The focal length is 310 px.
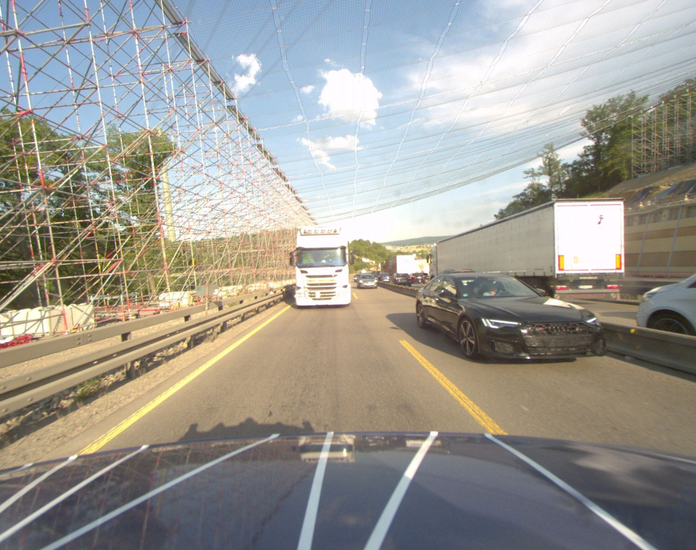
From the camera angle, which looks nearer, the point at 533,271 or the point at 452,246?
the point at 533,271

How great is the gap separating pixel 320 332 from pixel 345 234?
9269 millimetres

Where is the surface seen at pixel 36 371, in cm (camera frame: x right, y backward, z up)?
(-330, -305, -102)

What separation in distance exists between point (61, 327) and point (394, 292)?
20.2 m

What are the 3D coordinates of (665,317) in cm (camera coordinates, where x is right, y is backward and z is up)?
(531, -546, -71)

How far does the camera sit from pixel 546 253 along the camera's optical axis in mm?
12706

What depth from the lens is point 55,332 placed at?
8923 millimetres

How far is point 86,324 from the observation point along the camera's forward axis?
32.9 ft

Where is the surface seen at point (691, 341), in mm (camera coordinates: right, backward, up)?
(5358, -5111, -1049)

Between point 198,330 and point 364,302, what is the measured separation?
37.2ft

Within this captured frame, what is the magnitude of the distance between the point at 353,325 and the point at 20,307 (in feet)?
137

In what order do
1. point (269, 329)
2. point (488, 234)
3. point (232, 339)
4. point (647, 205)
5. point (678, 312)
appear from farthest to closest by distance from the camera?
point (647, 205)
point (488, 234)
point (269, 329)
point (232, 339)
point (678, 312)

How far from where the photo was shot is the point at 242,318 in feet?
34.2

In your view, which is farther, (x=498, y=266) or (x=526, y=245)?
(x=498, y=266)

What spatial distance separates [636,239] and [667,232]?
539 centimetres

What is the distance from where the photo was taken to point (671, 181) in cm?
6997

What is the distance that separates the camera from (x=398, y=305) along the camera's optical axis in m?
15.0

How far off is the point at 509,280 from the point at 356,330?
33.9 ft

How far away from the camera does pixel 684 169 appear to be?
70.3m

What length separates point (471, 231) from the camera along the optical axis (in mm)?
19481

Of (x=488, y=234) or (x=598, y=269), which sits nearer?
(x=598, y=269)

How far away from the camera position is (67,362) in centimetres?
343

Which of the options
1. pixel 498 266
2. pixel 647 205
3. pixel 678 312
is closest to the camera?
pixel 678 312
